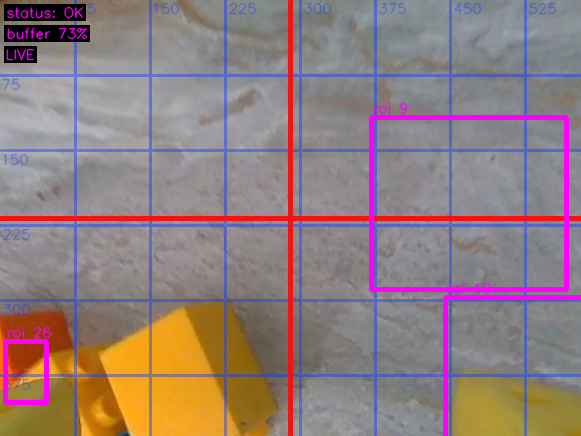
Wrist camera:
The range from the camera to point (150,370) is fifteen centimetres.
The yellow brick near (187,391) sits fifteen centimetres from the camera.
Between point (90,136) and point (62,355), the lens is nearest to point (62,355).
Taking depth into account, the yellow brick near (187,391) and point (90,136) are eleven centimetres apart.
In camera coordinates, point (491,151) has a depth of sixteen centimetres.
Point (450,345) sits sixteen centimetres from the camera.
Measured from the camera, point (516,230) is sixteen centimetres away.
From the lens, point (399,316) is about sixteen centimetres away.
